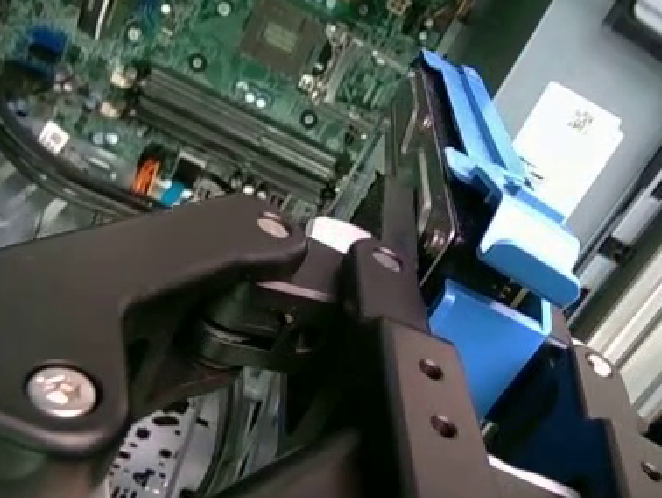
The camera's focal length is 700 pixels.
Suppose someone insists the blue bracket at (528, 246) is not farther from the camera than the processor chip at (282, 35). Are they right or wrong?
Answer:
right
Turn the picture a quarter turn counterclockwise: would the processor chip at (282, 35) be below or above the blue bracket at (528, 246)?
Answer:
below
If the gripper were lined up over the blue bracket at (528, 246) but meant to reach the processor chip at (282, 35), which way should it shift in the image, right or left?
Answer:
left
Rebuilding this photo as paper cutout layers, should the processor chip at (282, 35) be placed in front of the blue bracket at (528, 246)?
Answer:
no
